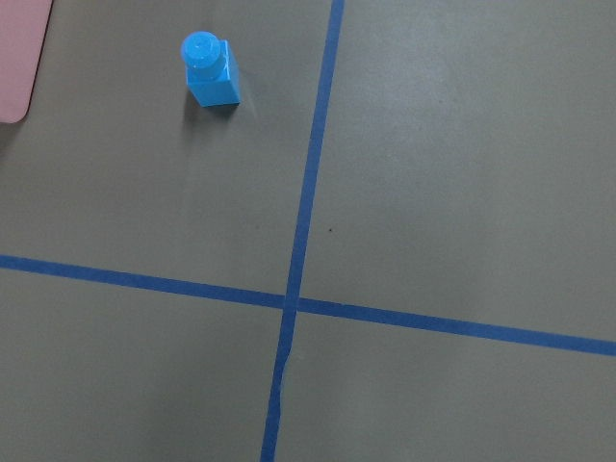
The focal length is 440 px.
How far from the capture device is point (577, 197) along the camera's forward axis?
0.328 m

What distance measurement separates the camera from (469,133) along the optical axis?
338 millimetres

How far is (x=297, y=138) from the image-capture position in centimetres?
34.3

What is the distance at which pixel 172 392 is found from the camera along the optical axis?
0.319m

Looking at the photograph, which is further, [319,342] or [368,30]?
[368,30]

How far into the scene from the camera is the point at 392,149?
0.339 metres

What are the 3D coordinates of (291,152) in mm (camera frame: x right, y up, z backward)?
(-14, 59, -341)

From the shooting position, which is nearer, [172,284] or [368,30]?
[172,284]

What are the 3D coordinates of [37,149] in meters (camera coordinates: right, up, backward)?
(-0.214, 0.063, -0.349)

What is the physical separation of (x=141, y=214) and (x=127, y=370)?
115 mm

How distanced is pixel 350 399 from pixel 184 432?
0.120m

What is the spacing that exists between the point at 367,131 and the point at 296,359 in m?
0.178

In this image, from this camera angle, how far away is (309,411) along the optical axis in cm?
31.4

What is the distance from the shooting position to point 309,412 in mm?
313

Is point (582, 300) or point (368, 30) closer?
point (582, 300)

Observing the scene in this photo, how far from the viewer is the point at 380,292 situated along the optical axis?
324mm

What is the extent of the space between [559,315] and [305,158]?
216mm

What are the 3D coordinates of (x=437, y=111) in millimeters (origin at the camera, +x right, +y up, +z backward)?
(98, 91, -342)

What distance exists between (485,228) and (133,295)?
0.265m

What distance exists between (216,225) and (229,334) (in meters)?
0.081

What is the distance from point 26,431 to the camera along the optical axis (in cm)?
31.8
